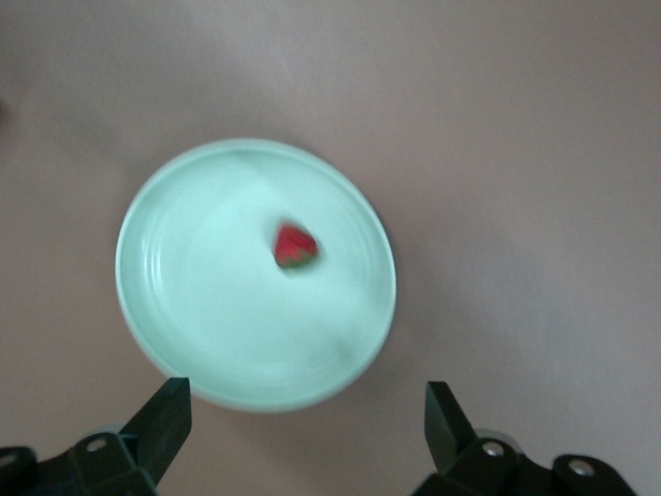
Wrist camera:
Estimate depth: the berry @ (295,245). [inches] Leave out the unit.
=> 11.0
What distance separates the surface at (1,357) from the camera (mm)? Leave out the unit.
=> 331
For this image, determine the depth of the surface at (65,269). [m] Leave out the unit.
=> 0.307
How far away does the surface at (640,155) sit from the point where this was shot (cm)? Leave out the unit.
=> 26.9
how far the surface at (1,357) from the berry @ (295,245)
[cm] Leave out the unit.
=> 27.2
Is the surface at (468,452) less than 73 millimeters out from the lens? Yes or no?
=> No.
